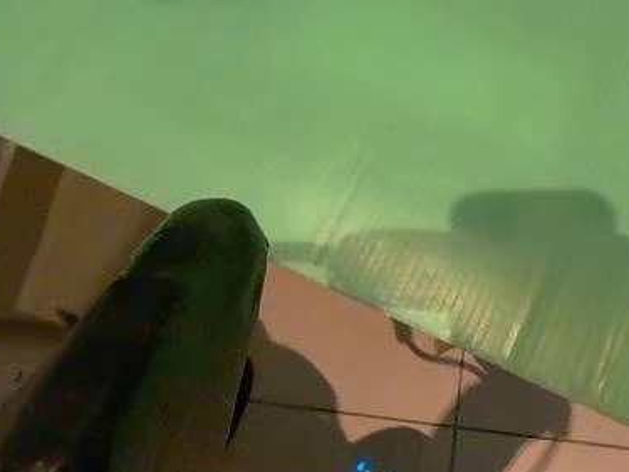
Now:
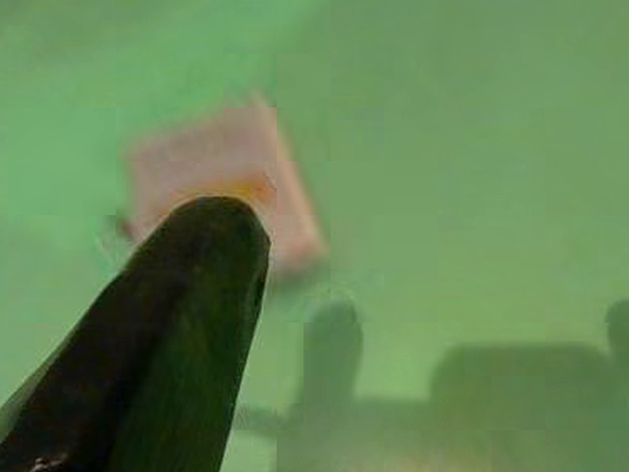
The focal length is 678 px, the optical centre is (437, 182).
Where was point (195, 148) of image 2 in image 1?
out of view
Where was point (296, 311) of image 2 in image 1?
out of view
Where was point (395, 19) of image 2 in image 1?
out of view
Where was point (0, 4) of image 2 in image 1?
out of view
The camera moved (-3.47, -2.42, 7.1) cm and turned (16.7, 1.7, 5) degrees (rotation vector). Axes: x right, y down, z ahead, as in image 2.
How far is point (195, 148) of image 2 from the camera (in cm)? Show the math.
Same point in image 1: out of view, so can't triangulate
Depth ≈ 19.0 cm
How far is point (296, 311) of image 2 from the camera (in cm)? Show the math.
Same point in image 1: out of view, so can't triangulate
Depth ≈ 16.3 cm
